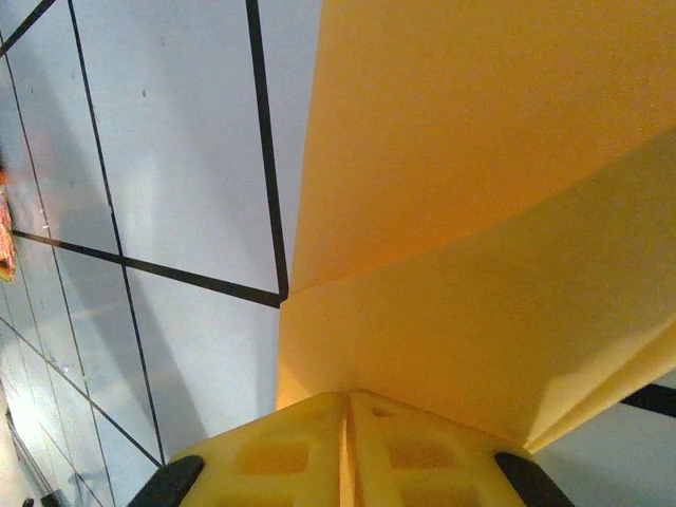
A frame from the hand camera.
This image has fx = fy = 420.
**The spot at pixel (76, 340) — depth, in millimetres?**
246 mm.

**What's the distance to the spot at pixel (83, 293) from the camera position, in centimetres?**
21.3 cm.

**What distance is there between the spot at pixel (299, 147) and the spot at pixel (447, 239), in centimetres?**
3.7 cm.

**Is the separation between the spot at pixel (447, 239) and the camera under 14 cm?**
Yes.

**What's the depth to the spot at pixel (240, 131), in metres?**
0.098 m.

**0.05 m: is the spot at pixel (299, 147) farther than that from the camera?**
Yes.

